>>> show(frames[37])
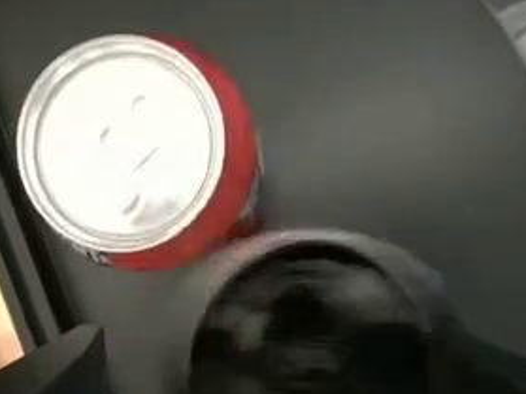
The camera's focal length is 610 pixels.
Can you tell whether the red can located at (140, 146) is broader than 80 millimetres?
No
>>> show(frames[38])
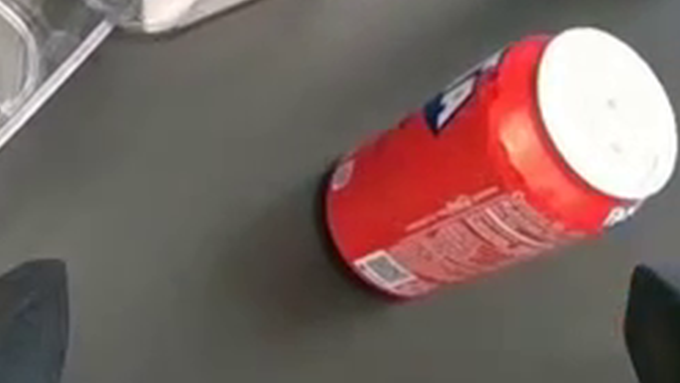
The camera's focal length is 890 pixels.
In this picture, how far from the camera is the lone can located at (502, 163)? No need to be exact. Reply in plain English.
It's 263 millimetres away.
